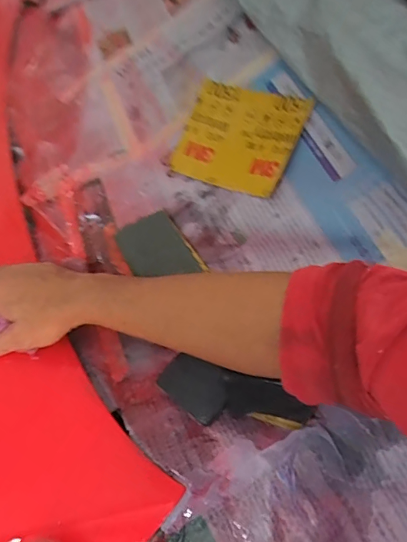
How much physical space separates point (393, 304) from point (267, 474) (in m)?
0.198

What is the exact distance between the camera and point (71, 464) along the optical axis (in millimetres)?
408

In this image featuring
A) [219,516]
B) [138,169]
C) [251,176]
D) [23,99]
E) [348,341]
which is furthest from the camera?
[23,99]

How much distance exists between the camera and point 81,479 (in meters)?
0.400

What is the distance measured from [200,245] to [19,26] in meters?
0.687

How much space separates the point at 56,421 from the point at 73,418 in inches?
0.71

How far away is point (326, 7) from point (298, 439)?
40.5 centimetres

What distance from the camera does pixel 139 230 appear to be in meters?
0.495

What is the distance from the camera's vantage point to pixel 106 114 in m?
0.611

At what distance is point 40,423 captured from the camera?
1.410 feet

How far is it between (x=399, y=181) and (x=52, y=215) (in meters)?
0.404

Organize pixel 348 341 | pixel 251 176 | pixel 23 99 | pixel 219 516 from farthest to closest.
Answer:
pixel 23 99 → pixel 251 176 → pixel 219 516 → pixel 348 341

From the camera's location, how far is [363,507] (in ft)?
1.251

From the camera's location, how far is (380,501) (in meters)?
0.378

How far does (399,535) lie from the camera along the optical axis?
37.5cm

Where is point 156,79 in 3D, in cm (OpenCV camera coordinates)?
(-6.3, -25.8, 58.7)

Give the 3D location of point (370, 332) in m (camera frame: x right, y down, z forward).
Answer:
(0.103, 0.038, 0.268)

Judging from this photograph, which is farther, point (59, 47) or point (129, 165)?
point (59, 47)

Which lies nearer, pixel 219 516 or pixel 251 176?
pixel 219 516

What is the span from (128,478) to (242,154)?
1.150 feet

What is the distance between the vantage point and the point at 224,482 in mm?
381

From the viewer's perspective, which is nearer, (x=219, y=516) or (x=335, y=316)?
(x=335, y=316)

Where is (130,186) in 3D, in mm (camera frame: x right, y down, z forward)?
(-88, -102, 527)
